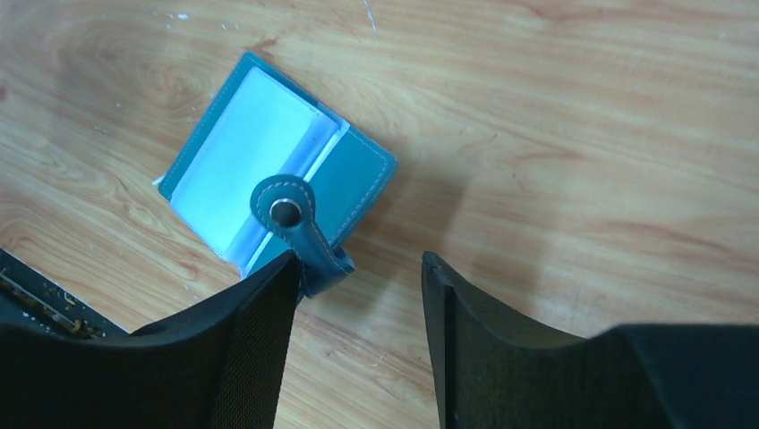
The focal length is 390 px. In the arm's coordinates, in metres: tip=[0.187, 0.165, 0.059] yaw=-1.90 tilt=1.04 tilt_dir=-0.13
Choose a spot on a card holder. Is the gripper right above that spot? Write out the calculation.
Card holder: pixel (275, 156)
Where the gripper would land: (360, 262)
Error right in the image ≈ -0.059 m
Error up in the image ≈ 0.055 m
Image right, in the arm's axes = (cos(yaw), sin(yaw)) = (cos(-1.90), sin(-1.90)) = (-0.323, -0.946)
Image up, in the arm's axes = (-sin(yaw), cos(yaw)) = (0.946, -0.323)
Move = error right × image right + error up × image up = -0.059 × (-0.323, -0.946) + 0.055 × (0.946, -0.323) = (0.071, 0.038) m
Target = tip + move = (0.187, 0.165) + (0.071, 0.038) = (0.258, 0.203) m
Distance to move = √(0.071² + 0.038²) = 0.081 m
Lined up (within 0.02 m)? 0.081 ≥ 0.02, so no
